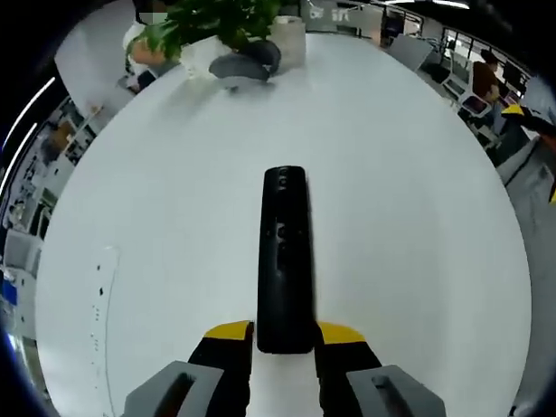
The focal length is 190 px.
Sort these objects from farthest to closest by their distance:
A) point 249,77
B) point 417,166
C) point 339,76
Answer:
point 339,76 > point 249,77 > point 417,166

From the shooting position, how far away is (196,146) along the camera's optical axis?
237 millimetres

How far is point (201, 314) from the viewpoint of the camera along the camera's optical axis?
0.420ft

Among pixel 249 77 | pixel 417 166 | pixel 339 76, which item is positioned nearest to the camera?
pixel 417 166

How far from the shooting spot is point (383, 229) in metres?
0.15

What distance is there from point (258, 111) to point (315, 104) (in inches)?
3.46

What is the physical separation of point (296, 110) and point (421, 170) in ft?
0.61

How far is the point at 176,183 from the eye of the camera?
0.20 m

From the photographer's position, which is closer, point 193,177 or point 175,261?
point 175,261

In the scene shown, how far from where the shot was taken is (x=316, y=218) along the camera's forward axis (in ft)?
0.52

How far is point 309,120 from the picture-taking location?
23.5cm

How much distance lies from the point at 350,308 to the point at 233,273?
0.310ft

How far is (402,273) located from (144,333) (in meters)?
0.24

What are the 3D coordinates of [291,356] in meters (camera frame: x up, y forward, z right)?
(-0.104, 0.105, 0.009)

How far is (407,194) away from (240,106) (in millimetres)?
272

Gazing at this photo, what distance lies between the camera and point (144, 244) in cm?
16.8

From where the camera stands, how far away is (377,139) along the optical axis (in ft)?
0.68

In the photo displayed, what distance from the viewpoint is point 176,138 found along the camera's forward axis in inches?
10.17

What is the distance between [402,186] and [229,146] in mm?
204

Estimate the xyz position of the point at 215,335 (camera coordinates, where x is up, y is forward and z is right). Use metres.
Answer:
(-0.063, 0.078, -0.033)

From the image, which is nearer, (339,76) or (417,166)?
(417,166)

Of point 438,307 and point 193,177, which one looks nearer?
point 438,307

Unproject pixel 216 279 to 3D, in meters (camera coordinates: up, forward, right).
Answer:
(-0.057, 0.142, -0.051)
